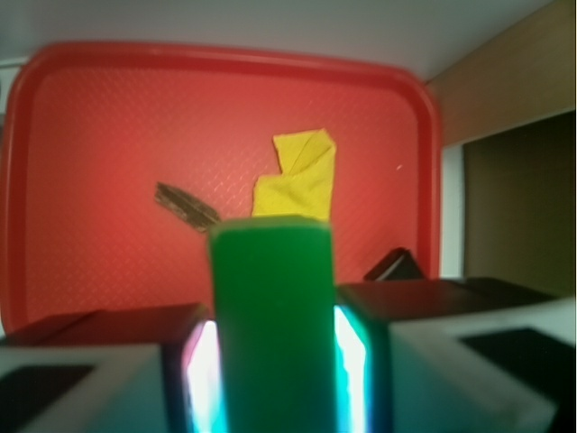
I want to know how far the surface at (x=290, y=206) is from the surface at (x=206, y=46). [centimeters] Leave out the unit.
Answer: 17.2
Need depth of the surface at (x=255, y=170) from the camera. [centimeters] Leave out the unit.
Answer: 29.0
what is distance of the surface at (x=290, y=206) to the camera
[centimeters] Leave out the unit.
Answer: 28.9
